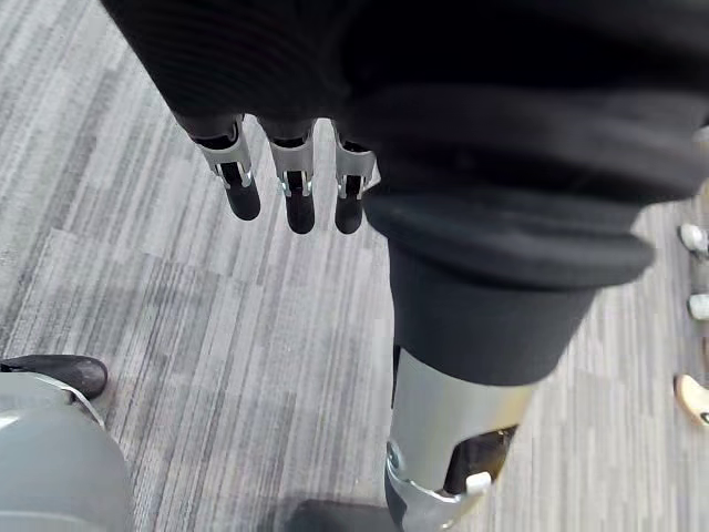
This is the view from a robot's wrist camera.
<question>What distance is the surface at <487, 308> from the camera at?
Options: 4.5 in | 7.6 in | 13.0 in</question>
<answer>4.5 in</answer>
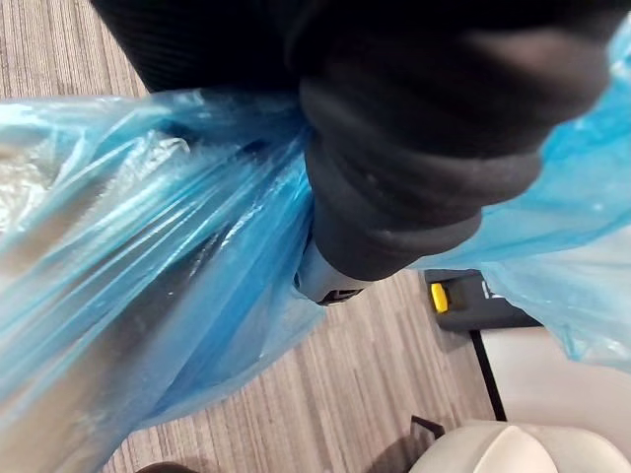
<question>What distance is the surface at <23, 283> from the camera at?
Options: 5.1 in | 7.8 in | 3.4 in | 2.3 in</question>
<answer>3.4 in</answer>
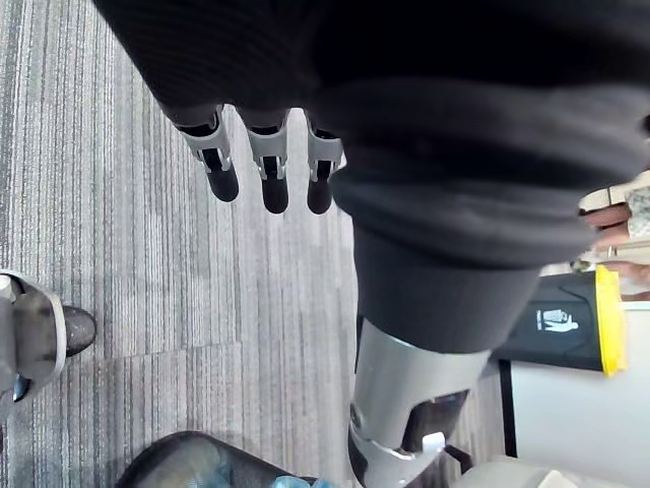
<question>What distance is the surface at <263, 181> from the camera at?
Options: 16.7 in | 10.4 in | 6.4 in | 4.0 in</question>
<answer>6.4 in</answer>
